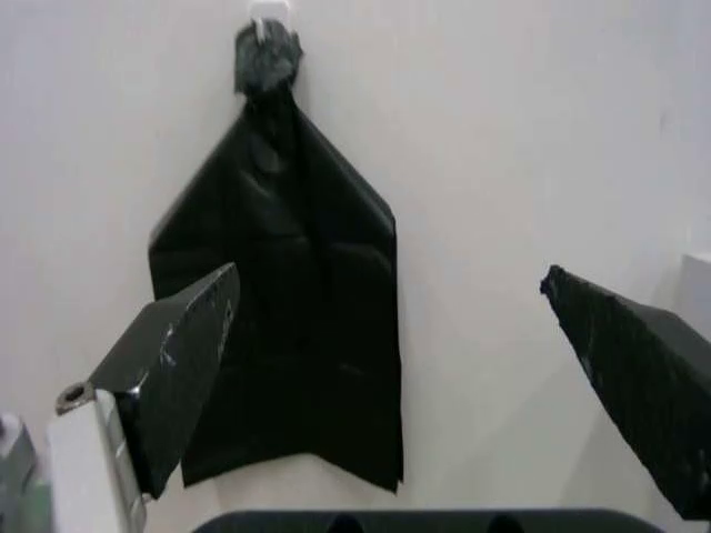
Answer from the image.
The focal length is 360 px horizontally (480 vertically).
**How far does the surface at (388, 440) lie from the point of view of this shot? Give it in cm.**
43.3 cm

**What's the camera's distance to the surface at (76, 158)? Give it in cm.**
45.9 cm

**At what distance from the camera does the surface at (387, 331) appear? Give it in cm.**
40.6 cm

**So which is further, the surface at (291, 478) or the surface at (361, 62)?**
The surface at (291, 478)

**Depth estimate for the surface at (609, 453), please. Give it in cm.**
47.5 cm

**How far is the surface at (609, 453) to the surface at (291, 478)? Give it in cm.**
43.5 cm

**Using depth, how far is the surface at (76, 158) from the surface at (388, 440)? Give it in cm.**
47.6 cm

